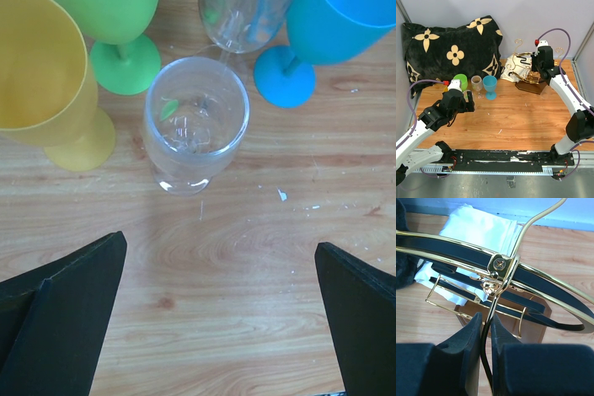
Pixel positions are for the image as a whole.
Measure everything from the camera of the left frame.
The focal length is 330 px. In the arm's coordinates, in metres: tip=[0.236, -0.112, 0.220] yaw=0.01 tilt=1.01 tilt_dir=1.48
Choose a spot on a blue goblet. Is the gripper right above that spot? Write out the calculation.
Blue goblet: pixel (342, 35)
Where the gripper would land: (189, 245)
Gap right in the picture ≈ 0.094 m
Gap up in the picture ≈ 0.152 m
Picture right, in the arm's axes = (cos(yaw), sin(yaw)) = (cos(0.01), sin(0.01)) = (1.000, 0.010)
Picture up, in the arm's axes = (-sin(yaw), cos(yaw)) = (-0.010, 1.000)
Move = gap right · picture right + gap up · picture up = 0.094 · (1.000, 0.010) + 0.152 · (-0.010, 1.000) = (0.092, 0.153) m
New position = tip + move = (0.236, -0.112) + (0.092, 0.153) = (0.328, 0.041) m
Length of the move = √(0.092² + 0.153²) = 0.179 m
Lined up (within 0.02 m)? 0.179 ≥ 0.02, so no
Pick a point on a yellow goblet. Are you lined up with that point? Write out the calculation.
Yellow goblet: pixel (17, 76)
Where the gripper would land: (189, 245)
Gap right in the picture ≈ -0.140 m
Gap up in the picture ≈ 0.122 m
Picture right, in the arm's axes = (cos(yaw), sin(yaw)) = (cos(0.01), sin(0.01)) = (1.000, 0.010)
Picture up, in the arm's axes = (-sin(yaw), cos(yaw)) = (-0.010, 1.000)
Move = gap right · picture right + gap up · picture up = -0.140 · (1.000, 0.010) + 0.122 · (-0.010, 1.000) = (-0.141, 0.121) m
New position = tip + move = (0.236, -0.112) + (-0.141, 0.121) = (0.095, 0.009) m
Length of the move = √((-0.141)² + 0.121²) = 0.186 m
Lined up (within 0.02 m)? 0.186 ≥ 0.02, so no
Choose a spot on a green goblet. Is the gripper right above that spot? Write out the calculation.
Green goblet: pixel (119, 43)
Where the gripper would land: (189, 245)
Gap right in the picture ≈ -0.068 m
Gap up in the picture ≈ 0.159 m
Picture right, in the arm's axes = (cos(yaw), sin(yaw)) = (cos(0.01), sin(0.01)) = (1.000, 0.010)
Picture up, in the arm's axes = (-sin(yaw), cos(yaw)) = (-0.010, 1.000)
Move = gap right · picture right + gap up · picture up = -0.068 · (1.000, 0.010) + 0.159 · (-0.010, 1.000) = (-0.070, 0.158) m
New position = tip + move = (0.236, -0.112) + (-0.070, 0.158) = (0.166, 0.046) m
Length of the move = √((-0.070)² + 0.158²) = 0.173 m
Lined up (within 0.02 m)? 0.173 ≥ 0.02, so no
